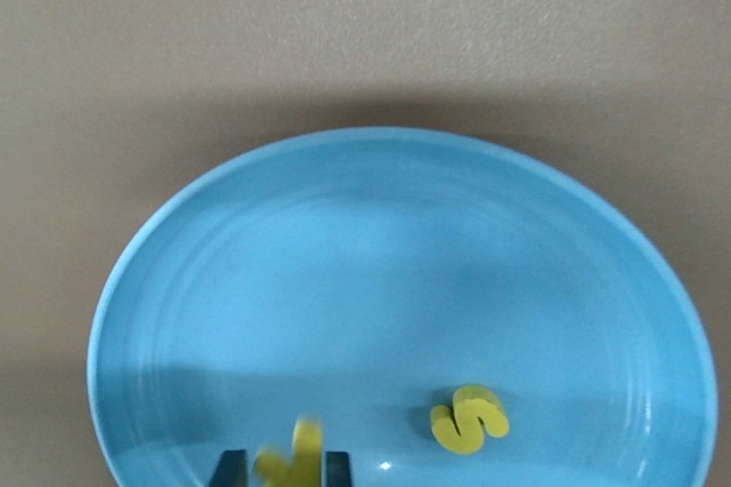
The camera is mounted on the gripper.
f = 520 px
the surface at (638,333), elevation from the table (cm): 1.7
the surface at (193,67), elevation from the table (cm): 0.0
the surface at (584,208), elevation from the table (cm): 2.5
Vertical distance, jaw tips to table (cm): 3.7
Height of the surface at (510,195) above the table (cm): 1.8
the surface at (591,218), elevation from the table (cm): 2.3
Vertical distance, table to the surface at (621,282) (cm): 1.8
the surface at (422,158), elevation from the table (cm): 1.9
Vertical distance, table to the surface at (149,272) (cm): 1.9
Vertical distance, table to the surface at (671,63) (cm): 0.0
